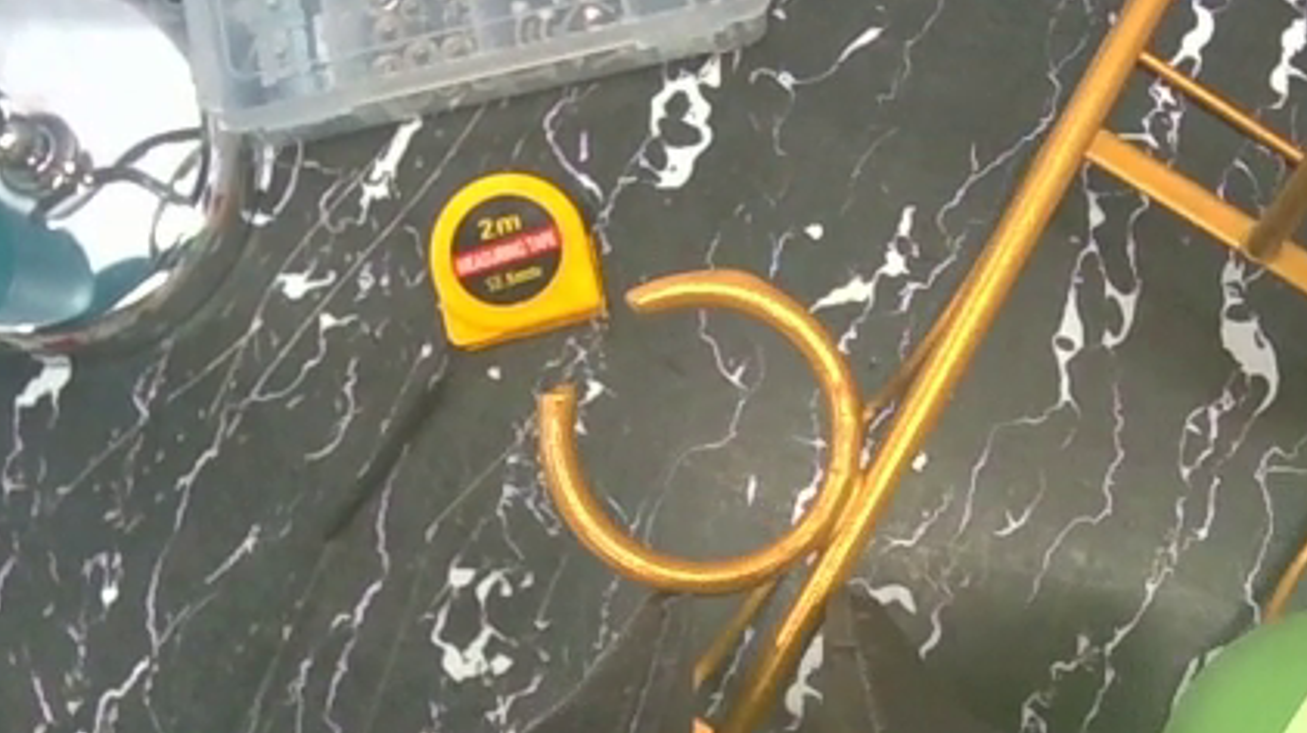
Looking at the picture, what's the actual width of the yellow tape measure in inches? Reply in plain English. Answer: Approximately 2.2 inches.
